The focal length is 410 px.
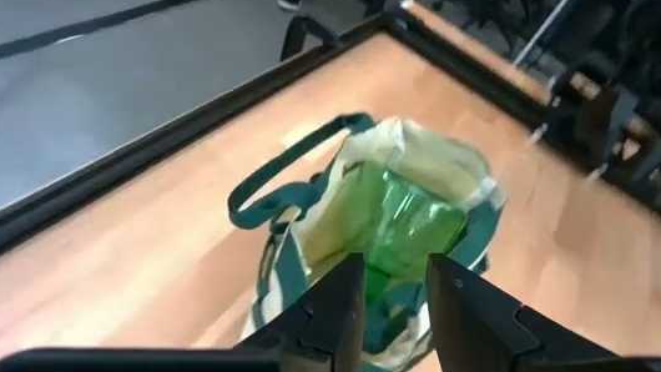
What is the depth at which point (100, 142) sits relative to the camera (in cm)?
142.9

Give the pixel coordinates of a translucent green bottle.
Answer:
(405, 226)

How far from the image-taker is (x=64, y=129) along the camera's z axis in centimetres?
142.8

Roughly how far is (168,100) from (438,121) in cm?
134.9

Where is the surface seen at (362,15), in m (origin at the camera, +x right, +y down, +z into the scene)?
(0.208, -1.083, 2.593)

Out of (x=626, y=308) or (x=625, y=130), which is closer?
(x=625, y=130)

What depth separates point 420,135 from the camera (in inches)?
11.95

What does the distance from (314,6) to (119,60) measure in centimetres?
123.4

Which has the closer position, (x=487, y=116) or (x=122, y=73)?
(x=487, y=116)

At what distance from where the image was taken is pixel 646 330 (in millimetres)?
445

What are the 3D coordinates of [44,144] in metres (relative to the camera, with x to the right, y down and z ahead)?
(-0.924, -0.134, 1.365)

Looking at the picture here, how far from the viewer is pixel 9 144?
4.372 feet

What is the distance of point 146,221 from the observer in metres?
0.356

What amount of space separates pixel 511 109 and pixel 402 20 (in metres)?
0.248

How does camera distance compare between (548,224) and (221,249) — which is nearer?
(221,249)

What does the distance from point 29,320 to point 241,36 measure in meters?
1.995

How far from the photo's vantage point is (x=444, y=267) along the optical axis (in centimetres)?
9.4

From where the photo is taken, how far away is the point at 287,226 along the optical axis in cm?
22.4
